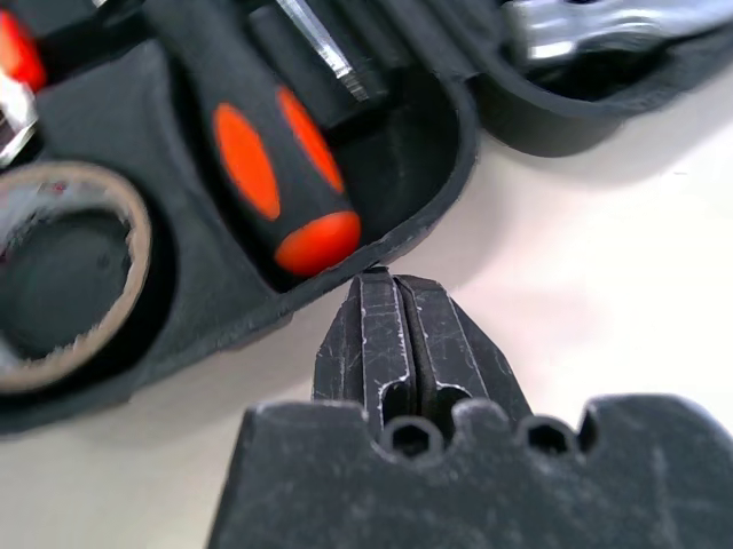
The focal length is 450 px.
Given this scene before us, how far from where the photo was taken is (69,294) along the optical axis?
0.113m

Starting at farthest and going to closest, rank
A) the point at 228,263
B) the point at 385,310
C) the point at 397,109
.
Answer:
the point at 397,109, the point at 228,263, the point at 385,310

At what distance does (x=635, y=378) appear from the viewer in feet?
0.391

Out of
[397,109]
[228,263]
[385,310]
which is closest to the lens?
[385,310]

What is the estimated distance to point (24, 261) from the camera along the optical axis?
0.114 metres

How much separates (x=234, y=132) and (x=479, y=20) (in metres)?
0.071

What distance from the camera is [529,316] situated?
123 millimetres

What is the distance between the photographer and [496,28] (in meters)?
0.119

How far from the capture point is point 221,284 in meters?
0.102

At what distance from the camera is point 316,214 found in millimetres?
104

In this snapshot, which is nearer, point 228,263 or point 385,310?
point 385,310

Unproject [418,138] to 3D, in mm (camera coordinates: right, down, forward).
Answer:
(15, -39, 128)

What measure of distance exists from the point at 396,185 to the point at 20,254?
10.0 centimetres

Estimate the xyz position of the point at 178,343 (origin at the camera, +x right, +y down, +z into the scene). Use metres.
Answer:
(-0.040, 0.014, 0.098)

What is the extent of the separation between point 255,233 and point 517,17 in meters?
0.091

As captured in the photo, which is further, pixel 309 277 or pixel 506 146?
pixel 506 146

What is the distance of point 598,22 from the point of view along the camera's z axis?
0.125 metres

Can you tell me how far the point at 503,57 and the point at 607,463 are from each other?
10.6cm

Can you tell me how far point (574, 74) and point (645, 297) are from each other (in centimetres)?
6.5

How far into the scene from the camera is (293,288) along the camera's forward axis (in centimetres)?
10.6

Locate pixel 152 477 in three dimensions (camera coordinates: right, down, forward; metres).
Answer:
(-0.053, 0.050, 0.112)

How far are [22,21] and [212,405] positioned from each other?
0.117 m

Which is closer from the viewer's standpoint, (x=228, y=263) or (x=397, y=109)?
(x=228, y=263)
